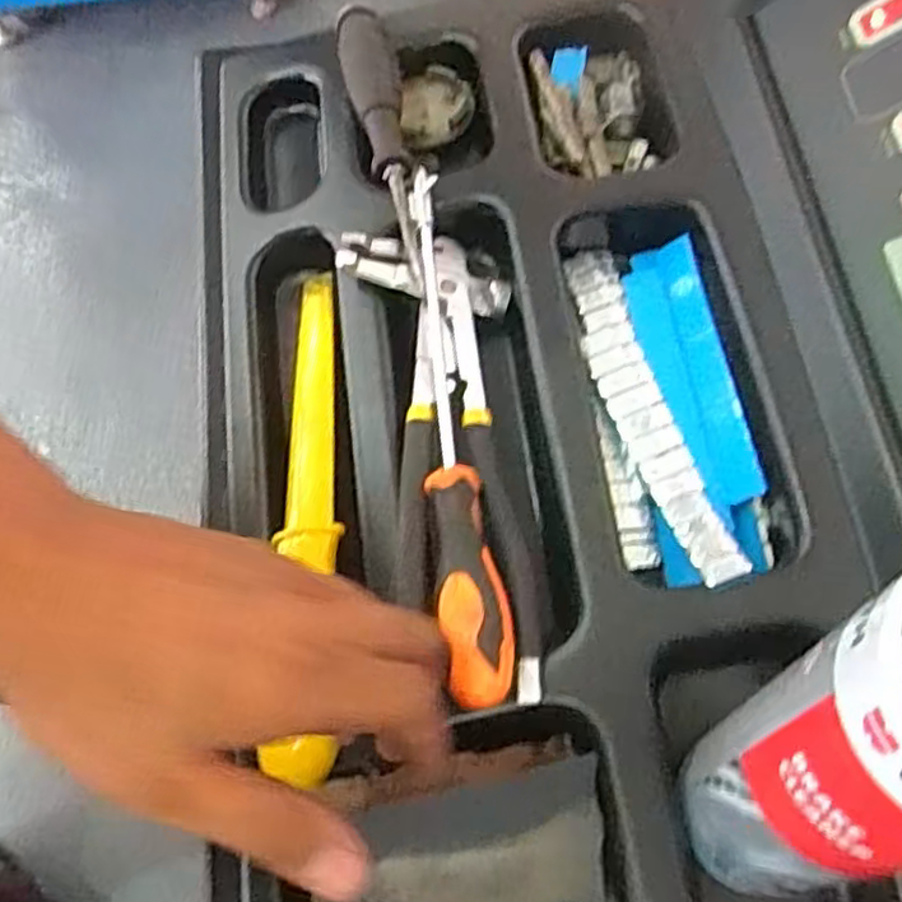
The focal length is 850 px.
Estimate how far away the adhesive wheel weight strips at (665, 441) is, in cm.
39.6
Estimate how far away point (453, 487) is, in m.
0.360
